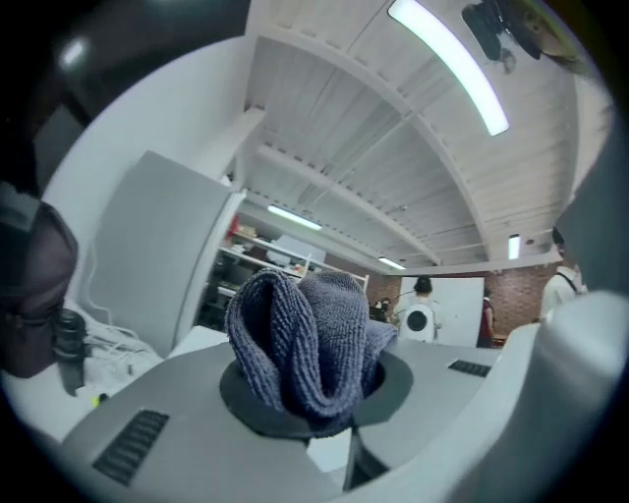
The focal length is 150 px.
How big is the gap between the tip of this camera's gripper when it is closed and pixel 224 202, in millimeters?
670

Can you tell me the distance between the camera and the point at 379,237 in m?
3.81

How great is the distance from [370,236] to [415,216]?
1.47 m

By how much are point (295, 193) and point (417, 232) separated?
2886 millimetres

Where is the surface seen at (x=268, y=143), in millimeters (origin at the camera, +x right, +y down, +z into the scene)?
(-652, -1568, 1890)

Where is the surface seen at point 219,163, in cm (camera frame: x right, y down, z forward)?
(-82.6, -76.3, 108.6)

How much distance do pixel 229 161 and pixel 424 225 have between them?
350.5 centimetres

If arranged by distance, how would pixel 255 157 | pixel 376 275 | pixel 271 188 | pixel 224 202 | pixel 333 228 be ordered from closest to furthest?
pixel 224 202 → pixel 255 157 → pixel 271 188 → pixel 333 228 → pixel 376 275

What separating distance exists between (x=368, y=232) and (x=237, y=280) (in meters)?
3.29

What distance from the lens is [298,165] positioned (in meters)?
2.10

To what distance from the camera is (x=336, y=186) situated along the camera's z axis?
2.35 m

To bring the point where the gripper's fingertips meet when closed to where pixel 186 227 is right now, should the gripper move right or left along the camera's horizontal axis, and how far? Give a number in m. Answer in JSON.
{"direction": "left", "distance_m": 0.520}

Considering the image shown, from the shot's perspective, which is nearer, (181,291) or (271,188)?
(181,291)

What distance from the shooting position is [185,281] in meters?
0.48

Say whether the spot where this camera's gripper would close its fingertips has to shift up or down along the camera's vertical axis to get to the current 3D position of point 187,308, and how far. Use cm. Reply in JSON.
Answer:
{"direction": "down", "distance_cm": 18.0}

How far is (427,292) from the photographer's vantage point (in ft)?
4.26

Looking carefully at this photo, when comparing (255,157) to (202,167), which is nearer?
(202,167)

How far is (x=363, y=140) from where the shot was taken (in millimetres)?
1519

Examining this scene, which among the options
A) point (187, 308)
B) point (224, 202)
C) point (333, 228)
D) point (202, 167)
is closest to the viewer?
point (187, 308)

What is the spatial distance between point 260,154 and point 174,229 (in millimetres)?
1954

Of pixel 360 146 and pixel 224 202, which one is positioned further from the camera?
pixel 360 146

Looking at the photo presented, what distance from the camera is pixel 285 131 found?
163.0cm

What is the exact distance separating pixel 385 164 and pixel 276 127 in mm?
1535

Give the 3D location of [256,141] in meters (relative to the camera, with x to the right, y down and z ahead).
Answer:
(-0.717, -1.362, 1.575)

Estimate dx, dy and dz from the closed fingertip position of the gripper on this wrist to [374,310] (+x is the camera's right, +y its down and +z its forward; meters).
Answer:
(1.131, 1.081, 2.376)

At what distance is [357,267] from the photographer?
5.23 meters

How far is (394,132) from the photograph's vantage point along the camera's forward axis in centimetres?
127.4
